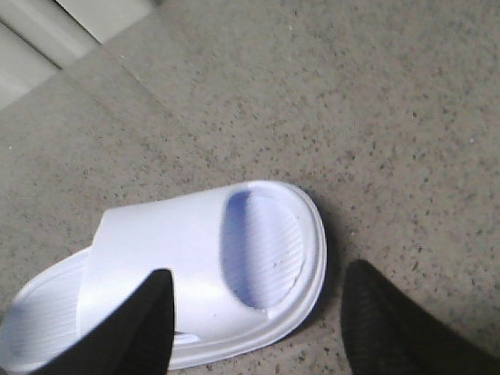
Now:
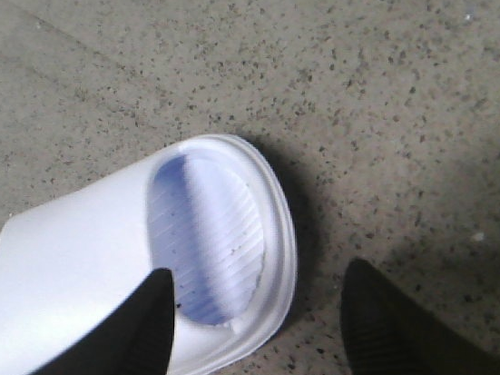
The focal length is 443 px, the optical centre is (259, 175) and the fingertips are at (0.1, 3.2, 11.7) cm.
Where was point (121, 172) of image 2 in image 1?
[201, 192]
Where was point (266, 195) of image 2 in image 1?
[311, 226]
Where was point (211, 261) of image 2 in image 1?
[255, 271]
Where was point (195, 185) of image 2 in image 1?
[252, 215]
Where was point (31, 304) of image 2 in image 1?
[123, 268]
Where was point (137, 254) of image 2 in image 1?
[210, 252]
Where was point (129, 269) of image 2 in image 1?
[200, 261]
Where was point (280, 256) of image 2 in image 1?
[314, 269]
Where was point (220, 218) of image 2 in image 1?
[268, 240]
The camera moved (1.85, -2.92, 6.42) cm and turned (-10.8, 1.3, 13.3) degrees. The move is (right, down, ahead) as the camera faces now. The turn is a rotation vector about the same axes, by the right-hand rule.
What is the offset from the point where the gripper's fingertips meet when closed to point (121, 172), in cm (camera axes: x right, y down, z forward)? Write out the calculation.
In image 1: (201, 192)
Lens distortion: small
With the camera's turn undone = (201, 192) rotated by (10.8, -1.3, -13.3) degrees = (186, 123)
Shift in x = 186 - 121 = 65 px
Pixels from centre = 186 - 259 = -73 px
Depth = (focal length * move right - pixels from centre * move ahead) / shift = (443 * 1.85 - (-73) * 6.42) / 65 = (819.55 - (-468.66)) / 65 = 1288.21 / 65 = 19.8 cm
Right of the camera = (x - centre x) * depth / focal length = (121 - 259) * 19.8 / 443 = -6.2 cm
Down from the camera = (y - centre y) * depth / focal length = (172 - 175) * 19.8 / 443 = -0.1 cm
From the fingertips = (right, down, depth) - fingertips = (-6.2, -0.1, 19.8) - (0.1, 3.2, 11.7) = (-6.3, -3.3, 8.1) cm
Would closing now pinch that exact spot? no
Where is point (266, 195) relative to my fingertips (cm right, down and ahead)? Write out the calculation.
In image 1: (311, 226)
Lens distortion: small
With the camera's turn undone = (311, 226) rotated by (10.8, -1.3, -13.3) degrees = (301, 131)
Shift in y = 131 - 195 = -64 px
Pixels from centre = 131 - 175 = -44 px
Depth = (focal length * move down - pixels from centre * move ahead) / shift = (443 * (-2.92) - (-44) * 6.42) / (-64) = (-1293.56 - (-282.48)) / (-64) = -1011.08 / (-64) = 15.8 cm
Right of the camera = (x - centre x) * depth / focal length = (266 - 259) * 15.8 / 443 = 0.2 cm
Down from the camera = (y - centre y) * depth / focal length = (195 - 175) * 15.8 / 443 = 0.7 cm
From the fingertips = (right, down, depth) - fingertips = (0.2, 0.7, 15.8) - (0.1, 3.2, 11.7) = (0.1, -2.5, 4.1) cm
Would closing now pinch that exact spot? no
